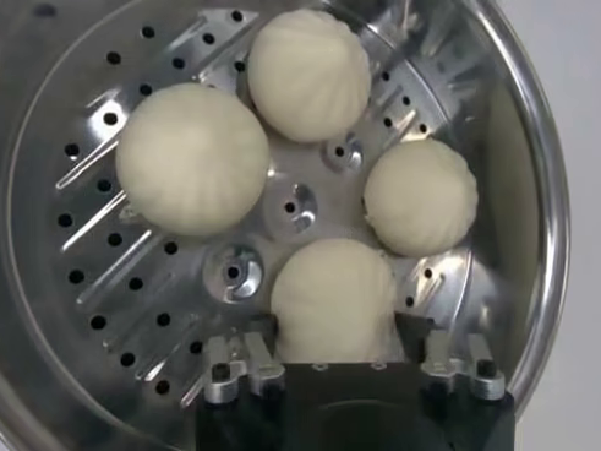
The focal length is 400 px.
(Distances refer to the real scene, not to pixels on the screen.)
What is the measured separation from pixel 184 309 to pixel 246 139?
0.097 m

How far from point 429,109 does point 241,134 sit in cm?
14.9

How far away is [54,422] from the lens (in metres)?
0.149

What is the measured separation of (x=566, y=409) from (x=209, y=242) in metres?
0.339

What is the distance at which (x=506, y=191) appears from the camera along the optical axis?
254mm

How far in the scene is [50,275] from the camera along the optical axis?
19.6cm

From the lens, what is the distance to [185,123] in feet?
0.603

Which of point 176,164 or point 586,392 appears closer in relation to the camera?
point 176,164

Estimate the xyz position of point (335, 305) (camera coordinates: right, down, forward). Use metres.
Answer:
(0.020, 0.044, 0.222)

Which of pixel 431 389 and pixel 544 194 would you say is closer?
pixel 431 389

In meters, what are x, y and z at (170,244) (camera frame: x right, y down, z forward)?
(-0.070, 0.010, 0.221)

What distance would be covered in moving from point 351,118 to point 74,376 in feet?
0.624

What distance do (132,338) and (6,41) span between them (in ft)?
0.463

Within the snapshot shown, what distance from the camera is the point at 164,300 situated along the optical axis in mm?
216

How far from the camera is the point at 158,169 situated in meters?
0.182

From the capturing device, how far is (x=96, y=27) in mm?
217

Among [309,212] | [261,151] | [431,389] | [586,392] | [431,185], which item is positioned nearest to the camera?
[431,389]

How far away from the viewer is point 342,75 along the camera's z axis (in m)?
0.214

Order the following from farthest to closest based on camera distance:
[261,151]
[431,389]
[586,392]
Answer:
1. [586,392]
2. [261,151]
3. [431,389]

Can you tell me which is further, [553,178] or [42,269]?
[553,178]

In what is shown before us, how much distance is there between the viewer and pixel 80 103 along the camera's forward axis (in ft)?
0.696

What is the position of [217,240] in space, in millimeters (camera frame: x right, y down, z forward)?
(-46, 9, 230)
